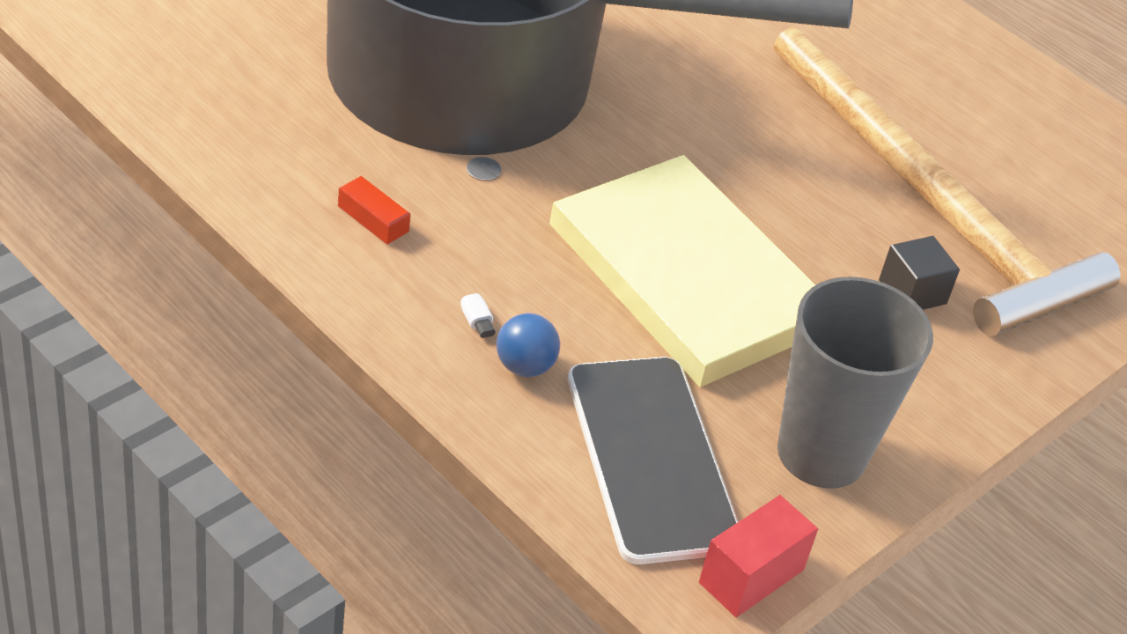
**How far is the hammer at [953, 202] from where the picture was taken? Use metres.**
1.32 m

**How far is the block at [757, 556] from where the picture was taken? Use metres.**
1.06 m

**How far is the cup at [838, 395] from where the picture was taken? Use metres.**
1.08 m

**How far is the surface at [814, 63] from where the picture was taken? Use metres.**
1.42 m

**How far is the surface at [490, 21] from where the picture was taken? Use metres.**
1.44 m

